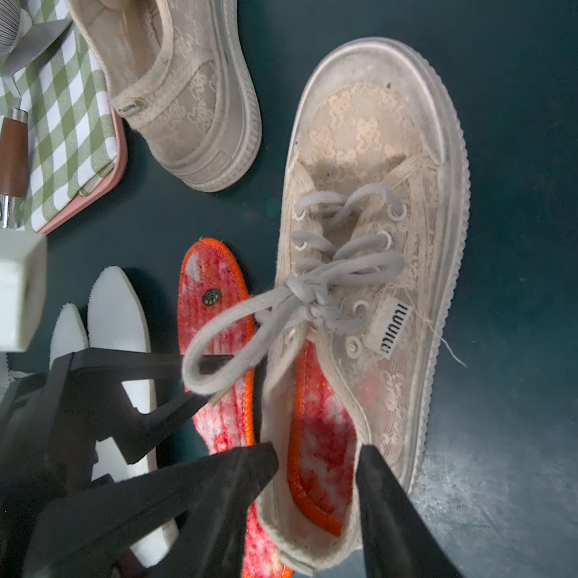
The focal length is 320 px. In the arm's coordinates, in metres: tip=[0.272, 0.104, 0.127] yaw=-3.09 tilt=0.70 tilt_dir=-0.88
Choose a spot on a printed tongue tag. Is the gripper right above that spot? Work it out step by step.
Printed tongue tag: pixel (391, 318)
Spot straight below the gripper: (348, 417)
Offset right in the picture: about 0.017 m
Offset up in the picture: about 0.041 m
Picture right, in the arm's axes = (cos(yaw), sin(yaw)) = (cos(-3.09), sin(-3.09)) = (-0.999, -0.052)
Picture up, in the arm's axes = (-sin(yaw), cos(yaw)) = (0.052, -0.999)
Move = offset right * picture right + offset up * picture up = 0.017 * (-0.999, -0.052) + 0.041 * (0.052, -0.999) = (-0.015, -0.042) m
New position = tip + move = (0.272, 0.104) + (-0.015, -0.042) = (0.257, 0.062) m
Length of the move = sqrt((-0.015)^2 + (-0.042)^2) = 0.045 m
Lined up (within 0.02 m)? 0.045 >= 0.02, so no
